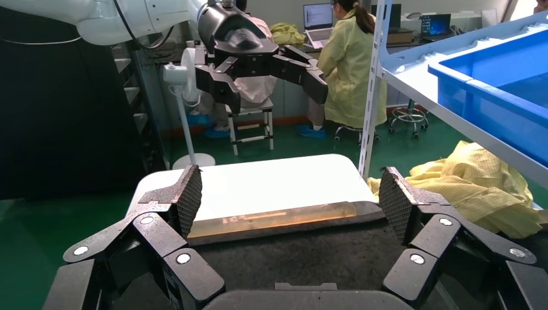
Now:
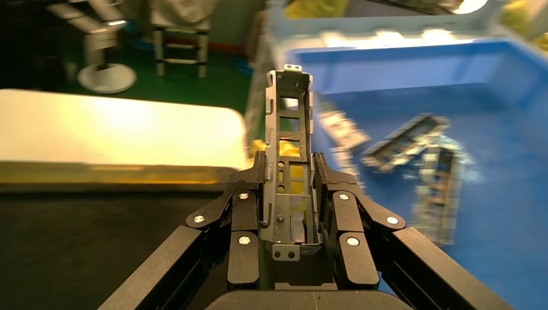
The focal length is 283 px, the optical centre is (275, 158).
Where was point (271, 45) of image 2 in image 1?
[387, 75]
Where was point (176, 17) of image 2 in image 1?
[246, 102]
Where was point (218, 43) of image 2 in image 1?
[279, 118]
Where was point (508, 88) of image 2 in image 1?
out of view
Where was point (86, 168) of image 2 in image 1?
[241, 219]
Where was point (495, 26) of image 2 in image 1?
out of view
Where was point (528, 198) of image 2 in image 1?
out of view
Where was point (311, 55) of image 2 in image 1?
[454, 59]
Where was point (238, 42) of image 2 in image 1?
[297, 113]
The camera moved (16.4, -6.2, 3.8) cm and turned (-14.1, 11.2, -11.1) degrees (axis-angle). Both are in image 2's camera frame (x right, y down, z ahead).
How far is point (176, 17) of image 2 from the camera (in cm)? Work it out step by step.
Same point in image 1: (246, 102)
Lens distortion: small
Without the rotation = (246, 102) rotated by (14.1, -11.2, 11.1) degrees = (203, 10)
Parallax in x = 203 − 176 = 27 px
Pixels from centre = 203 − 275 = -72 px
Depth = (focal length × move right − pixels from centre × move ahead) / parallax = (283 × 16.4 − (-72) × 3.8) / 27 = (4641.2 − (-273.6)) / 27 = 4914.8 / 27 = 182.0 cm
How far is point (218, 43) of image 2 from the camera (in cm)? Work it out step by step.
Same point in image 1: (279, 118)
Lens distortion: small
Without the rotation = (279, 118) rotated by (14.1, -11.2, 11.1) degrees = (237, 38)
Parallax in x = 237 − 218 = 19 px
Pixels from centre = 237 − 275 = -38 px
Depth = (focal length × move right − pixels from centre × move ahead) / parallax = (283 × 16.4 − (-38) × 3.8) / 19 = (4641.2 − (-144.4)) / 19 = 4785.6 / 19 = 251.9 cm
